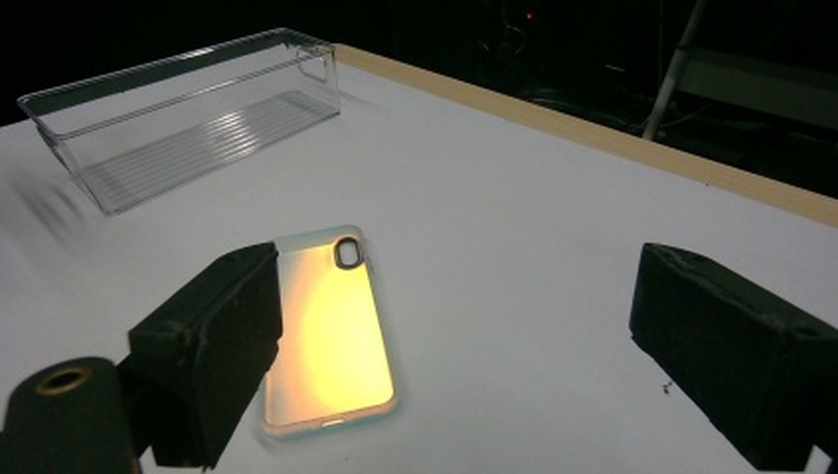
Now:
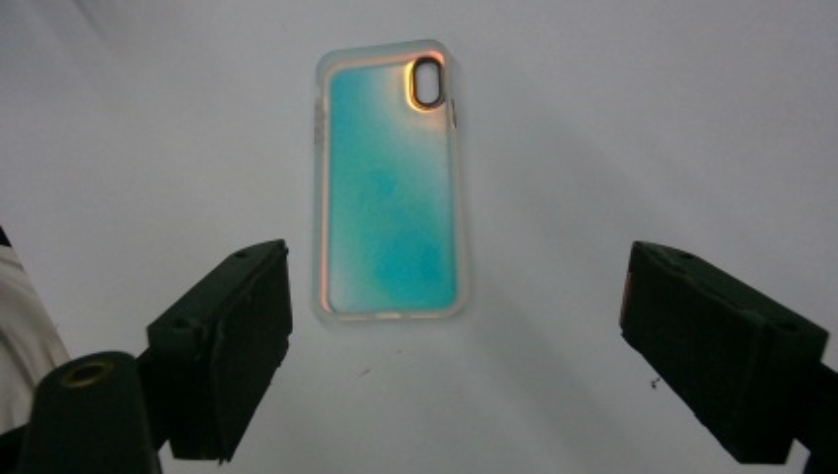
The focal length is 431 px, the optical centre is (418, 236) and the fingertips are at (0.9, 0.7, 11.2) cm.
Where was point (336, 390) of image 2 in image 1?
out of view
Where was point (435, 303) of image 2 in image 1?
[375, 400]
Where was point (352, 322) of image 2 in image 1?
[295, 438]
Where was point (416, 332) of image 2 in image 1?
[359, 437]
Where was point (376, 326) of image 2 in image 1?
[319, 438]
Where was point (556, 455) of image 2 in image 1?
out of view
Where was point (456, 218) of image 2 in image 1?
[383, 334]
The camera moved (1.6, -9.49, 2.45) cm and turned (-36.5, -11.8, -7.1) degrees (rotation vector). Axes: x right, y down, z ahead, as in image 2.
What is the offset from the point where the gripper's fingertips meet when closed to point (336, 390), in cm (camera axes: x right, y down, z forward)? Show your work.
Same point in image 1: out of view, so can't triangulate
Estimated depth ~ 20.3 cm
Right of the camera = (x - centre x) * depth / focal length = (336 - 418) * 20.3 / 431 = -3.9 cm
Down from the camera = (y - centre y) * depth / focal length = (390 - 236) * 20.3 / 431 = 7.3 cm
Offset = (right, down, depth) - fingertips = (-3.9, 7.3, 20.3) - (0.9, 0.7, 11.2) = (-4.8, 6.6, 9.1) cm
Would the fingertips close on that exact spot? no
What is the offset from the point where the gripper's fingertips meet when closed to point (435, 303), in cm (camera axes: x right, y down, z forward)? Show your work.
Same point in image 1: (375, 400)
Lens distortion: small
Without the rotation = (375, 400) rotated by (36.5, 11.8, 7.1) degrees = (465, 114)
Parallax in y = 114 - 303 = -189 px
Pixels from centre = 114 - 236 = -122 px
Depth = (focal length * move down - pixels from centre * move ahead) / parallax = (431 * (-9.49) - (-122) * 2.45) / (-189) = (-4090.19 - (-298.9)) / (-189) = -3791.29 / (-189) = 20.1 cm
Right of the camera = (x - centre x) * depth / focal length = (435 - 418) * 20.1 / 431 = 0.8 cm
Down from the camera = (y - centre y) * depth / focal length = (303 - 236) * 20.1 / 431 = 3.1 cm
Offset = (right, down, depth) - fingertips = (0.8, 3.1, 20.1) - (0.9, 0.7, 11.2) = (-0.1, 2.4, 8.9) cm
Would the fingertips close on that exact spot? no
